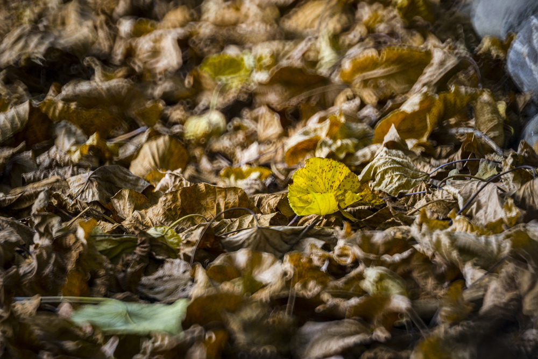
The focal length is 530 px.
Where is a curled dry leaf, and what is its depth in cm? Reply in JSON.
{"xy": [194, 204], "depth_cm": 38.0}
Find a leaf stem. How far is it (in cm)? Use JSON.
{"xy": [457, 162], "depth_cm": 38.5}
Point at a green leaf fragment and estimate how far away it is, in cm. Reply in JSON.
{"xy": [132, 317], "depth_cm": 26.7}
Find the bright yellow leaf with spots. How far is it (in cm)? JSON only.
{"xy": [326, 188], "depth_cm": 34.9}
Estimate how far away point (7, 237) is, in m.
0.307
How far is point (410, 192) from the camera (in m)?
0.378
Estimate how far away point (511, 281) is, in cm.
24.7
